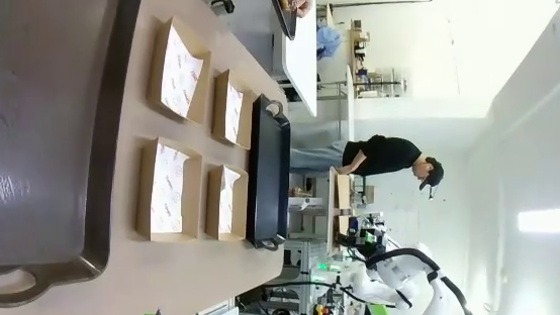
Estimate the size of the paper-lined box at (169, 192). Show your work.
Physical span ≈ 15.1 cm
Opposite edges: (166, 241), (173, 142)
Span in pixels = √((173 - 166)² + (241 - 142)²) = 99 px
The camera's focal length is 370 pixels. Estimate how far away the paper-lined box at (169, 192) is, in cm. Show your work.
Depth = focal length × physical span / span in pixels = 370 × 15.1 / 99 = 56.4 cm
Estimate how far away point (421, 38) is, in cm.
476.9
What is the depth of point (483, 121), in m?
3.776
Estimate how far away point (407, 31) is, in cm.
486.3
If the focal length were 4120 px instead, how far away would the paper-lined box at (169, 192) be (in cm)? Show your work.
Depth = focal length × physical span / span in pixels = 4120 × 15.1 / 99 = 628.4 cm
